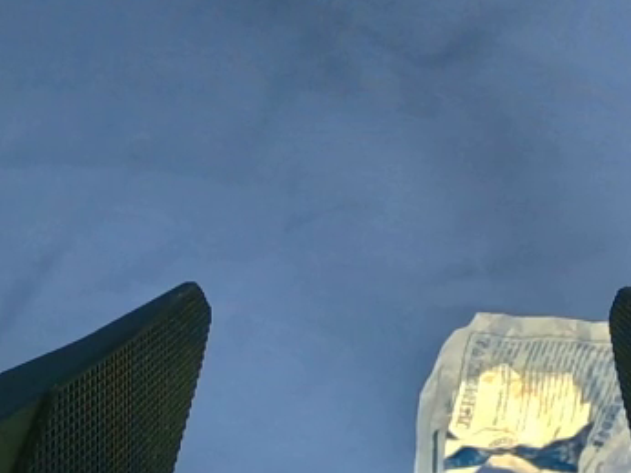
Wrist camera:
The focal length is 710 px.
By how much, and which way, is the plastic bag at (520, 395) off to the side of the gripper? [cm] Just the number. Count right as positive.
+5.0
